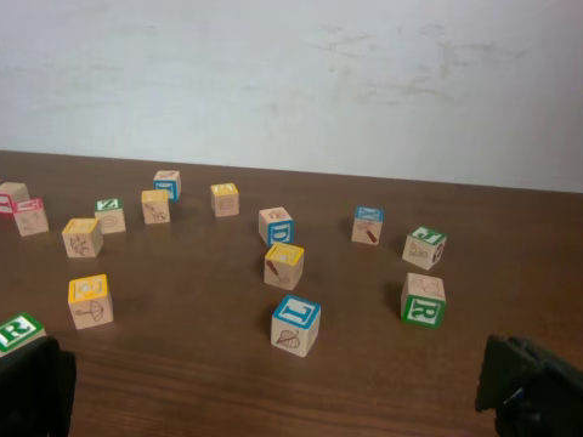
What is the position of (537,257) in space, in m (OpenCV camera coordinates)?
(0.270, 0.044, 0.458)

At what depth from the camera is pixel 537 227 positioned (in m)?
0.52

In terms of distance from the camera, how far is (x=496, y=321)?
36.5cm

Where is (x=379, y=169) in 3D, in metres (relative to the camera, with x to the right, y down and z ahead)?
(0.134, -0.076, 0.621)

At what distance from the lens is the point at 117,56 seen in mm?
560

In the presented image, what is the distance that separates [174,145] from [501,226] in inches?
18.96

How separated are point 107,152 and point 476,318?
583 millimetres

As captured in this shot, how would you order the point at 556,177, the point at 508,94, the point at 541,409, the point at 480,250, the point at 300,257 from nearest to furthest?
the point at 541,409
the point at 300,257
the point at 480,250
the point at 508,94
the point at 556,177

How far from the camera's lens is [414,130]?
1.925ft

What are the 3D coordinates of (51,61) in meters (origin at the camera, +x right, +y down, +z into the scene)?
(-0.368, -0.242, 0.569)

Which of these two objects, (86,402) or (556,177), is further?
(556,177)

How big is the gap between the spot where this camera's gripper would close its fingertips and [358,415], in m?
0.21

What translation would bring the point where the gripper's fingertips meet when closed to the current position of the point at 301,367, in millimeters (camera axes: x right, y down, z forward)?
(16, 79, 208)

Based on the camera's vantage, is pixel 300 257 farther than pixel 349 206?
No

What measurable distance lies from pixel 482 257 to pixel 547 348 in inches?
5.03

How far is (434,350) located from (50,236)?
416mm

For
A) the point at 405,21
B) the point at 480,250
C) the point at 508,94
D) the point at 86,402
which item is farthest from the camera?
the point at 508,94

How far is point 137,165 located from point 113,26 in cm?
20.7

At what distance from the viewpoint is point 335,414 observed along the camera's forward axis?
0.27 m

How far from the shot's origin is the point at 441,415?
277 mm

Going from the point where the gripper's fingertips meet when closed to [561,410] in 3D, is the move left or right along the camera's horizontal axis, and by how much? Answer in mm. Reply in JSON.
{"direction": "right", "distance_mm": 53}

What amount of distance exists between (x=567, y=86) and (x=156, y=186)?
1.822 ft

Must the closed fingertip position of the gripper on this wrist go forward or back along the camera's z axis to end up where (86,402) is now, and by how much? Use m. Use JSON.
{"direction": "forward", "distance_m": 0.165}

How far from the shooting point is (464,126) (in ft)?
1.90

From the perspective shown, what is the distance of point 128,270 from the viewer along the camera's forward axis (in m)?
0.39

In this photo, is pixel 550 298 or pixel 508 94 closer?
pixel 550 298

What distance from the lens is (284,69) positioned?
55.6 cm
